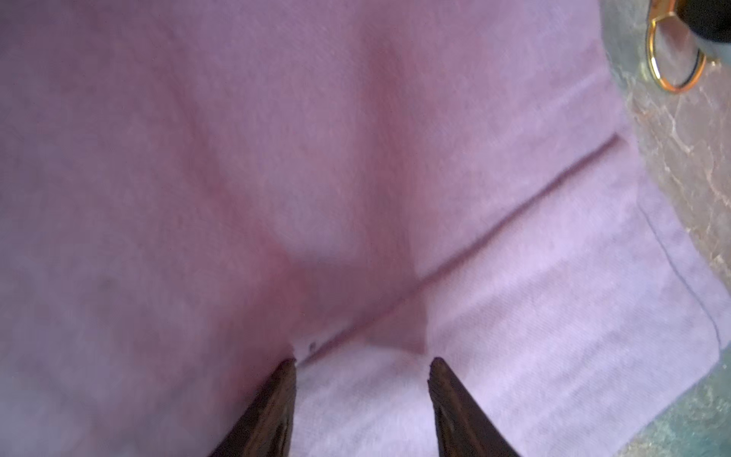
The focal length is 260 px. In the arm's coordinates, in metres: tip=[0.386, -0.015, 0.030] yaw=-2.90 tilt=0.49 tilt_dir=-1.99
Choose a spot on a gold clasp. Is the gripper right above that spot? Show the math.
Gold clasp: pixel (656, 16)
Where the gripper would land: (346, 345)
Error right in the image ≈ 0.184 m
Error up in the image ≈ 0.160 m
Image right, in the arm's axes = (cos(yaw), sin(yaw)) = (cos(-2.90), sin(-2.90)) = (-0.971, -0.239)
Image up, in the arm's axes = (-sin(yaw), cos(yaw)) = (0.239, -0.971)
Move = error right · image right + error up · image up = 0.184 · (-0.971, -0.239) + 0.160 · (0.239, -0.971) = (-0.140, -0.199) m
Goal = tip + move = (0.386, -0.015) + (-0.140, -0.199) = (0.246, -0.214) m
Length of the move = √((-0.140)² + (-0.199)²) = 0.243 m
Lined up (within 0.02 m)? 0.243 ≥ 0.02, so no
